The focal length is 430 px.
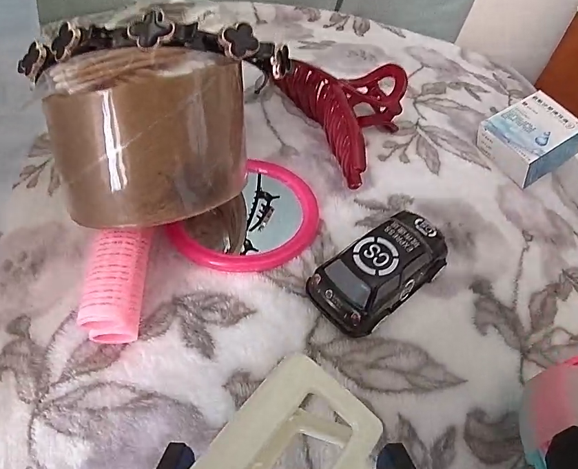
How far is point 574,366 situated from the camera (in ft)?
0.403

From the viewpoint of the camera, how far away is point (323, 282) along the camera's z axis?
0.529 feet

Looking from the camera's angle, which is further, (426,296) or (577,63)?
(577,63)

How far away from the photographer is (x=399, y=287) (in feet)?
0.525

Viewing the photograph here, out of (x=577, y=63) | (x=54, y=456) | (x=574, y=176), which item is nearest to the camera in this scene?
(x=54, y=456)

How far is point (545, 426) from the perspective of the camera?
0.358 feet

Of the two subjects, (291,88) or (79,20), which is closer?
(291,88)

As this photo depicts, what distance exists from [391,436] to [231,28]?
168 mm

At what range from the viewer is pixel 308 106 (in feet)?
0.822

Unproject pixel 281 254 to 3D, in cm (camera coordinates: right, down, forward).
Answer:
(-0.3, 0.8, 18.2)

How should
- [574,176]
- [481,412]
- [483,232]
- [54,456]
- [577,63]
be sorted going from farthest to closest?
[577,63] → [574,176] → [483,232] → [481,412] → [54,456]

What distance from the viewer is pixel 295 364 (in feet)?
0.360

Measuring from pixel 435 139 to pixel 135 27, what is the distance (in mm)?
195

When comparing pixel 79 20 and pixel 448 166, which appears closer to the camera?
pixel 448 166

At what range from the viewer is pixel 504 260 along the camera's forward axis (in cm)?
20.4

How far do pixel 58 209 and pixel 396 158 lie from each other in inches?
7.28

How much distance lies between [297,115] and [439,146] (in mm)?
90

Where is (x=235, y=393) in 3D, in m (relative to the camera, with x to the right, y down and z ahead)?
(-0.019, 0.057, 0.143)

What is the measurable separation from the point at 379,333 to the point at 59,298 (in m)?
0.136

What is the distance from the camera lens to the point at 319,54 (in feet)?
1.043

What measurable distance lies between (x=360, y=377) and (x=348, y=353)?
1.1 centimetres

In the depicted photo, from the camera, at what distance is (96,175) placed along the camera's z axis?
14.5 centimetres

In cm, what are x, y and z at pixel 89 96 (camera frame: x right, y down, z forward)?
(-6.8, -5.3, 13.3)
